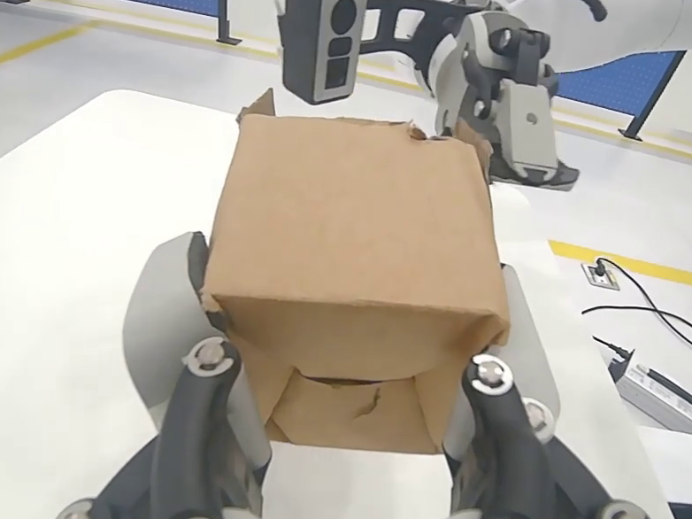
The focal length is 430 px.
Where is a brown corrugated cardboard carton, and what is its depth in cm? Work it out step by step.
Position in the image: (356, 281)
Edge pixels: (211, 251), (507, 319)
Size in the image = √((507 − 211)² + (319 − 251)²) = 304 px
Physical size ≈ 7.0 cm
Distance from the camera = focal length × physical size ÷ size in the image = 430 × 7.0 ÷ 304 = 9.9 cm
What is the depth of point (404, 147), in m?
0.123
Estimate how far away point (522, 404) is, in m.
0.083
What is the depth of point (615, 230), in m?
1.907
